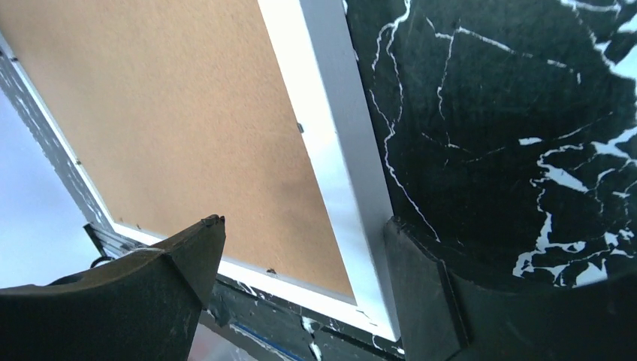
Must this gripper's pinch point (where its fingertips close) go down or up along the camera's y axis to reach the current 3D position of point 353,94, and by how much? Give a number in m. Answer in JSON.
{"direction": "up", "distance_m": 0.054}

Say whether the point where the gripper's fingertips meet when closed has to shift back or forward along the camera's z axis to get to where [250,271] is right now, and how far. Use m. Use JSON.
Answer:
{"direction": "forward", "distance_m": 0.086}

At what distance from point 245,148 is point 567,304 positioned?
0.156m

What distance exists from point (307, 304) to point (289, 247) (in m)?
0.041

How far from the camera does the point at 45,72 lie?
1.076ft

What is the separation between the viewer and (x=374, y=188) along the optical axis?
145 millimetres

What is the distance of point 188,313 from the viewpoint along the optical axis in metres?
0.108

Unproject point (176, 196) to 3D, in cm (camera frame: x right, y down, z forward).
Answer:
(-11.7, 1.0, 26.7)

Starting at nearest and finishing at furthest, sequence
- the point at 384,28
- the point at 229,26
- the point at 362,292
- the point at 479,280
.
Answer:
the point at 479,280 → the point at 384,28 → the point at 229,26 → the point at 362,292

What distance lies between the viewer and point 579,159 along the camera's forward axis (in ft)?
0.331

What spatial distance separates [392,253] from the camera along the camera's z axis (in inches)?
5.31

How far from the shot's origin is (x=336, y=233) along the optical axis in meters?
0.151

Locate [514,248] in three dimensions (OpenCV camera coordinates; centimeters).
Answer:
(7.8, 2.6, 12.8)

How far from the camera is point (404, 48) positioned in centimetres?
11.8

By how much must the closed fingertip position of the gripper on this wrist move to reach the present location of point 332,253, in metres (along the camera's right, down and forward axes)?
(0.015, 0.019, 0.022)

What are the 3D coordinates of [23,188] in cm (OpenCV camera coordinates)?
(-59.7, 0.9, 65.0)

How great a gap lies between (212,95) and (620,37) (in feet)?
0.530

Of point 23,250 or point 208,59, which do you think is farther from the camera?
point 23,250

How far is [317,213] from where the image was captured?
164 millimetres

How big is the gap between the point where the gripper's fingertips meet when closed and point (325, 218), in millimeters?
17

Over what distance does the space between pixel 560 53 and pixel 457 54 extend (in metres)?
0.029

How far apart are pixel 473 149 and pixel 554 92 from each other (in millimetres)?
30

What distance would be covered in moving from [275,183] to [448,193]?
8.7 centimetres

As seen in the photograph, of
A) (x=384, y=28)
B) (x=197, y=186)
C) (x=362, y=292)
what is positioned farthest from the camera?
(x=197, y=186)

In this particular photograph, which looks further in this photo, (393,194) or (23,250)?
(23,250)

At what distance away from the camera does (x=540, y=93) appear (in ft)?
0.325

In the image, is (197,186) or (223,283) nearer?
(197,186)
